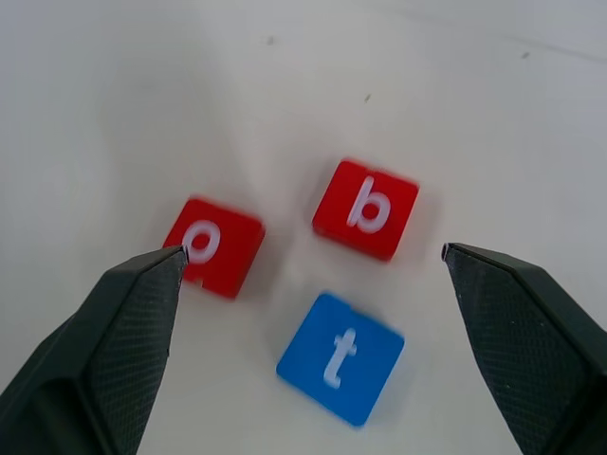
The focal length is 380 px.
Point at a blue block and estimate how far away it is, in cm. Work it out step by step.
Position in the image: (340, 357)
Edges: (296, 332), (383, 384)
Size in pixels = √((383 − 296)² + (384 − 332)²) = 101 px
True size ≈ 3.2 cm
Distance from the camera = focal length × true size / size in pixels = 380 × 3.2 / 101 = 12.0 cm
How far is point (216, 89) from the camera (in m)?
0.184
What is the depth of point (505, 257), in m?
0.083
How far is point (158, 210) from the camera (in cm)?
16.3
